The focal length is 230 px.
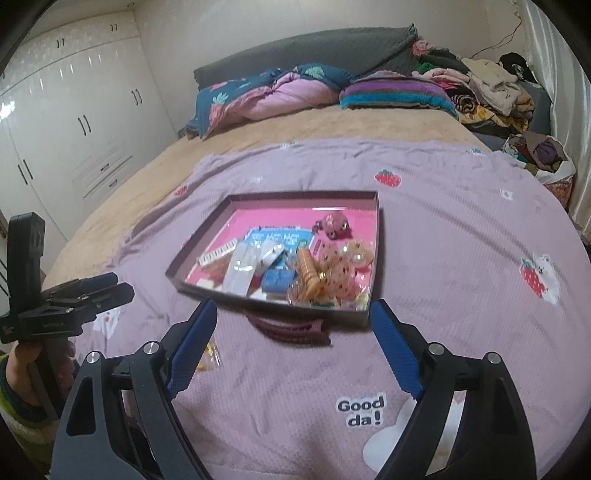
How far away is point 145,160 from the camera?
2.097 metres

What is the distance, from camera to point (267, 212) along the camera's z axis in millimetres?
442

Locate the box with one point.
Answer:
[273,300]

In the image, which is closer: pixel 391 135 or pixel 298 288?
pixel 298 288

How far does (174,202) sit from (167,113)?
2.627 meters

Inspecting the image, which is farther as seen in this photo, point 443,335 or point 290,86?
point 290,86

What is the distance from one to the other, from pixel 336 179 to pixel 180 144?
142.0 centimetres

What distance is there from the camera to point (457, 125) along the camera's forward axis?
654 mm

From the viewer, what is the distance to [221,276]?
33.7 centimetres

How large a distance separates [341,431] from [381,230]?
27.6 centimetres

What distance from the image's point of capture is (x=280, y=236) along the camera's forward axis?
375 millimetres

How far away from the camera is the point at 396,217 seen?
34.0 centimetres

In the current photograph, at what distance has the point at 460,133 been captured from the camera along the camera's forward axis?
585mm

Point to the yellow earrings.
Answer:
[209, 356]

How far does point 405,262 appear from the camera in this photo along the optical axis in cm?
27.5

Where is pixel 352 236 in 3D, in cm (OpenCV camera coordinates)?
(9.1, -1.0, 34.1)

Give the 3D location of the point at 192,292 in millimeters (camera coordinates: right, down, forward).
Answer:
(-151, 75, 311)

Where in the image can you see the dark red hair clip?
[289,328]

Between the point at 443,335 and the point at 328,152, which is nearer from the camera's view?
the point at 443,335

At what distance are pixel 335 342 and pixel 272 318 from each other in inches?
3.23
